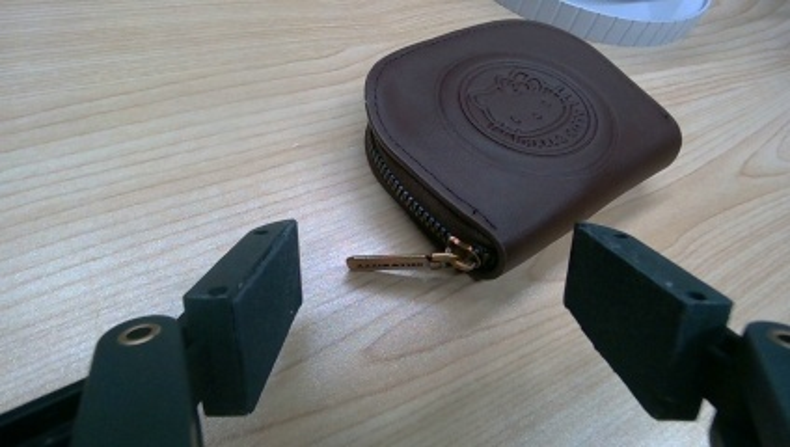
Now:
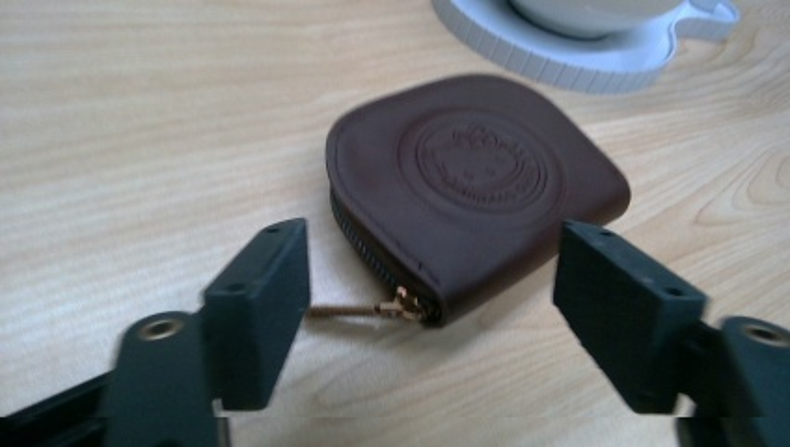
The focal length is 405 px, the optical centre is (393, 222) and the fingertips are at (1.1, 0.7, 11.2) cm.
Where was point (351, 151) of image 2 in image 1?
[390, 96]
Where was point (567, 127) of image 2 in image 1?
[613, 73]
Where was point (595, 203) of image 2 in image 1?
[648, 148]
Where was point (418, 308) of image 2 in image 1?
[472, 256]
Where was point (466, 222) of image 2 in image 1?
[518, 167]
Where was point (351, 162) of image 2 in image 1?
[391, 108]
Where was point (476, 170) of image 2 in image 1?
[522, 115]
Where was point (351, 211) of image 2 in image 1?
[396, 157]
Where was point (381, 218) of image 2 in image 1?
[429, 163]
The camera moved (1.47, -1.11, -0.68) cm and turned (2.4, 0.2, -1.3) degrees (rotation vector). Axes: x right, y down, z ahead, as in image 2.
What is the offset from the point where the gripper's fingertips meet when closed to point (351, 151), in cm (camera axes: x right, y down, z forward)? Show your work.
In image 1: (390, 96)
Lens distortion: small
Without the rotation = (390, 96) rotated by (-2.4, -0.2, 1.3) degrees = (391, 114)
Parallax in x = 391 - 351 = 40 px
Pixels from centre = 391 - 393 = -2 px
Depth = (focal length · move right - pixels from centre · move ahead) / parallax = (405 · 1.47 - (-2) · (-0.68)) / 40 = (595.35 - 1.36) / 40 = 593.99 / 40 = 14.8 cm
Right of the camera = (x - centre x) · depth / focal length = (351 - 393) · 14.8 / 405 = -1.5 cm
Down from the camera = (y - centre y) · depth / focal length = (151 - 222) · 14.8 / 405 = -2.6 cm
Offset = (right, down, depth) - fingertips = (-1.5, -2.6, 14.8) - (1.1, 0.7, 11.2) = (-2.6, -3.3, 3.6) cm
Between the fingers? no
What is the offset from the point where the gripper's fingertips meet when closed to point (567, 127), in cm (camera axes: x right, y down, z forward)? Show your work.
In image 1: (613, 73)
Lens distortion: small
Without the rotation = (613, 73) rotated by (-2.4, -0.2, 1.3) degrees = (611, 97)
Parallax in x = 611 - 567 = 44 px
Pixels from centre = 611 - 393 = 218 px
Depth = (focal length · move right - pixels from centre · move ahead) / parallax = (405 · 1.47 - 218 · (-0.68)) / 44 = (595.35 - (-148.24)) / 44 = 743.59 / 44 = 16.9 cm
Right of the camera = (x - centre x) · depth / focal length = (567 - 393) · 16.9 / 405 = 7.3 cm
Down from the camera = (y - centre y) · depth / focal length = (127 - 222) · 16.9 / 405 = -4.0 cm
Offset = (right, down, depth) - fingertips = (7.3, -4.0, 16.9) - (1.1, 0.7, 11.2) = (6.2, -4.7, 5.7) cm
Between the fingers? no
